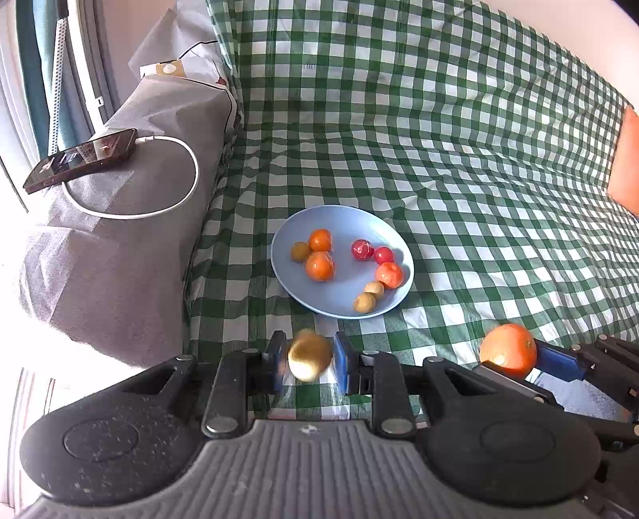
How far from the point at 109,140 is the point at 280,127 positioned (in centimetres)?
41.6

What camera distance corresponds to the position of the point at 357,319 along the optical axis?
35.5 cm

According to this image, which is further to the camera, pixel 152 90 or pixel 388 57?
pixel 388 57

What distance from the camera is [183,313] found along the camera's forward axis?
0.32 meters

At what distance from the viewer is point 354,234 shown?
0.44 meters

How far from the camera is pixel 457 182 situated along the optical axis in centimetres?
56.2

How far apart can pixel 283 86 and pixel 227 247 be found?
416mm

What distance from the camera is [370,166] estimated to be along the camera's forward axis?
55.7cm

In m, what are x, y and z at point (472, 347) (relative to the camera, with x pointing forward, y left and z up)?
(0.337, -0.208, -0.106)

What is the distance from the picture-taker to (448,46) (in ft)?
1.68

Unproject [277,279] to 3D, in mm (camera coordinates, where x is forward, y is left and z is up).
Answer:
(375, 44, -16)

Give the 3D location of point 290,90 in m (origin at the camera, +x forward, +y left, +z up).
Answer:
(0.580, 0.049, 0.392)

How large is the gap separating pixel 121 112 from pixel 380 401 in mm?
480

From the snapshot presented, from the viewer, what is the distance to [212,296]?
345mm

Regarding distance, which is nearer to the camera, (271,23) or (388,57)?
(271,23)

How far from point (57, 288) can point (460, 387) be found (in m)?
0.27

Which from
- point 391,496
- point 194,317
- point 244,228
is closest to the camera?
point 391,496

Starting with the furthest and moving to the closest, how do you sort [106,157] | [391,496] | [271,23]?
[271,23] → [106,157] → [391,496]

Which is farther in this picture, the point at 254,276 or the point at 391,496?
the point at 254,276

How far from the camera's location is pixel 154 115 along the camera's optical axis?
1.086 ft

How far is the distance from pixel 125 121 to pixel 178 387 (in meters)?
0.41

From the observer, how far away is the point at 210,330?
0.32m

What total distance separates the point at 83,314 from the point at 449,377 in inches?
9.58
